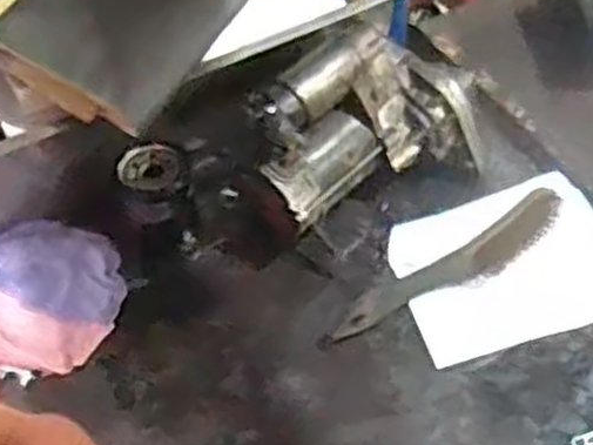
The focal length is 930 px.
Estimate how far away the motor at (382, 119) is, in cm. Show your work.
Endpoints: (259, 171), (471, 98)
True span ≈ 21.0 cm
Span in the image = √((471 − 259)² + (171 − 98)²) = 224 px
Depth = focal length × true span ÷ span in the image = 930 × 21.0 ÷ 224 = 87.2 cm
